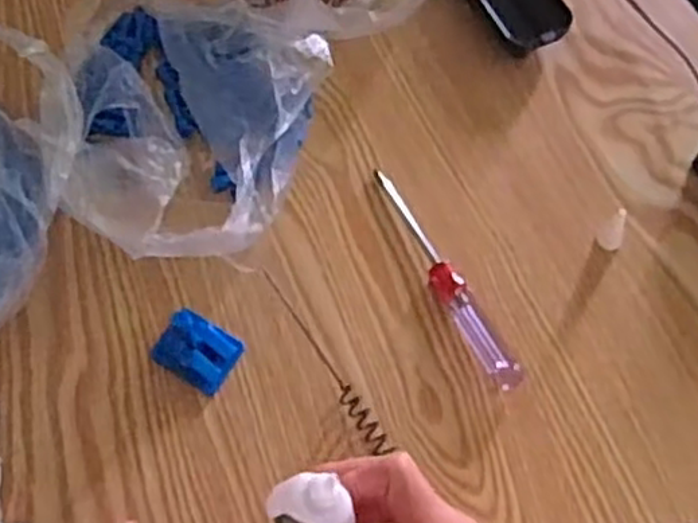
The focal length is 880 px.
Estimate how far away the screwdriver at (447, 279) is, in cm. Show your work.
Edges: (374, 171), (511, 387)
True span across the line of sight ≈ 14.9 cm
Apparent span = √((511 − 374)² + (387 − 171)²) = 256 px
Depth = focal length × true span ÷ apparent span = 880 × 14.9 ÷ 256 = 51.2 cm
